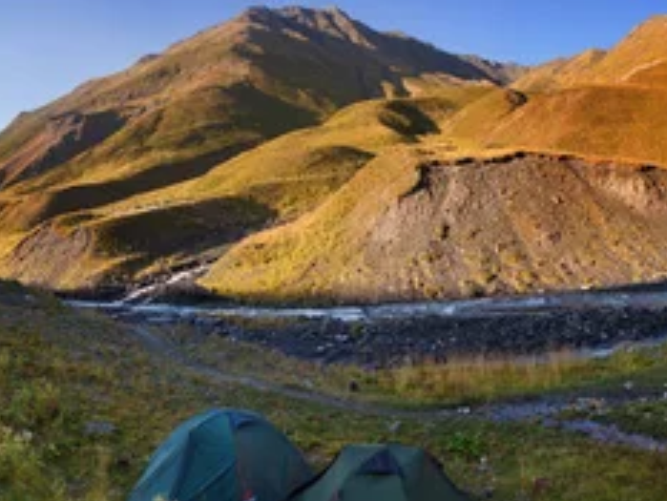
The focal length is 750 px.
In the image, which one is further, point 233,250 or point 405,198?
point 233,250

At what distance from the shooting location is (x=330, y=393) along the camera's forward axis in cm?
2429

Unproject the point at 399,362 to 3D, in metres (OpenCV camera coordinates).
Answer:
(3.07, 5.01, 33.57)

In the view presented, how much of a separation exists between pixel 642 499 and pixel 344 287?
44.6m

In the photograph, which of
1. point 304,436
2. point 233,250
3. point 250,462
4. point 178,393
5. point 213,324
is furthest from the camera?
point 233,250

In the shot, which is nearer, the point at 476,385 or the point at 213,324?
the point at 476,385

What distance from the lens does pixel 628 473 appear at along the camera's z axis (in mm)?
12220

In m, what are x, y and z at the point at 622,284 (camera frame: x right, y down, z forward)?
(20.15, 2.39, 49.42)

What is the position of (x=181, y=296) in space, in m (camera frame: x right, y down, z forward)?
(-11.34, 3.63, 62.12)

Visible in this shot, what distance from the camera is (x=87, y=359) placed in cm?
2354

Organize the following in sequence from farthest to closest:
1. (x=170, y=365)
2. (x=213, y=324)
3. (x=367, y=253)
1. (x=367, y=253)
2. (x=213, y=324)
3. (x=170, y=365)

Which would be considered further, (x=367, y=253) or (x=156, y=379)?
(x=367, y=253)

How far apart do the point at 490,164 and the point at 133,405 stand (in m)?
46.9

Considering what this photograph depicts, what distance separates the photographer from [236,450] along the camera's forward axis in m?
13.2

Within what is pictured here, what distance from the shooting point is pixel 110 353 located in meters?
25.7

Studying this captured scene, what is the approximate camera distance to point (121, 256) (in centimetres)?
7938

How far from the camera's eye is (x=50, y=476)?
40.6ft

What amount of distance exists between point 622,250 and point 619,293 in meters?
9.41

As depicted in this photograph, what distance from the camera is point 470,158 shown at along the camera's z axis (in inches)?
2436

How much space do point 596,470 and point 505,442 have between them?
329 cm

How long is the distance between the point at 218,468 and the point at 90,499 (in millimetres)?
3585

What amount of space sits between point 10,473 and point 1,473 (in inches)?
3.2

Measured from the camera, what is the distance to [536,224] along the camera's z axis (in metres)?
56.2
